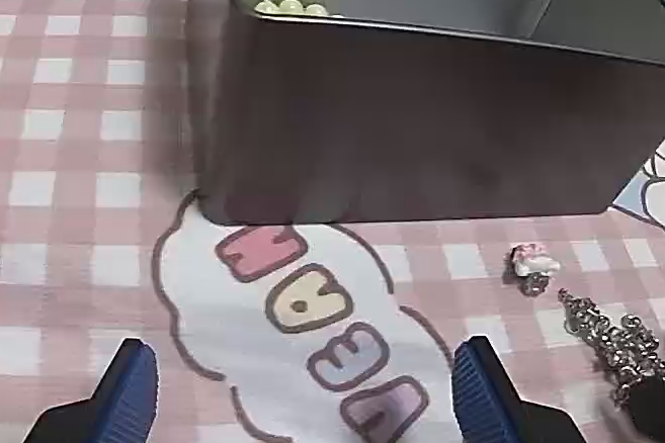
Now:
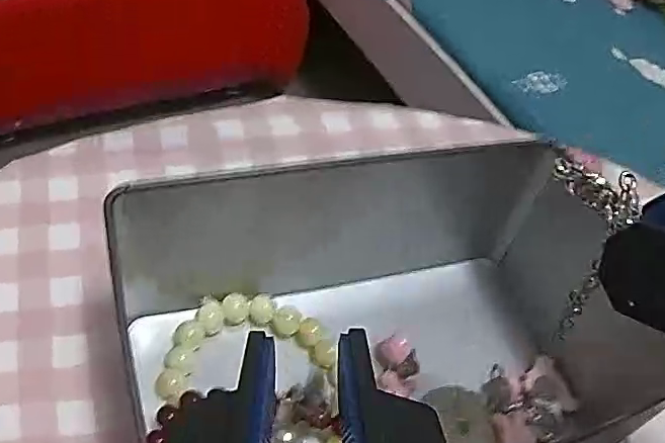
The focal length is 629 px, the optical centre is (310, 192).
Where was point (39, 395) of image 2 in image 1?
[95, 54]
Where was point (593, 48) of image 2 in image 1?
hidden
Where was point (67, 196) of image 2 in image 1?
out of view
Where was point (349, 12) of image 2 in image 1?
out of view
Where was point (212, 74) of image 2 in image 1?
out of view
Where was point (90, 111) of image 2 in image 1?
hidden
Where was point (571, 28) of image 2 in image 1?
out of view
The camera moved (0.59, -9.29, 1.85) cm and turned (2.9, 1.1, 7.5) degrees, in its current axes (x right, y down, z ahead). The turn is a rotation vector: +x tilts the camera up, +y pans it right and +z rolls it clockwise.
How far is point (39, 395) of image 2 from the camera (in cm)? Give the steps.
Same point in image 1: (95, 54)
Lens distortion: too large to triangulate
Estimated depth ~ 18.3 cm
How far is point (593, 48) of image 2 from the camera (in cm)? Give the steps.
Same point in image 1: hidden, so can't triangulate
Estimated depth ~ 99.0 cm
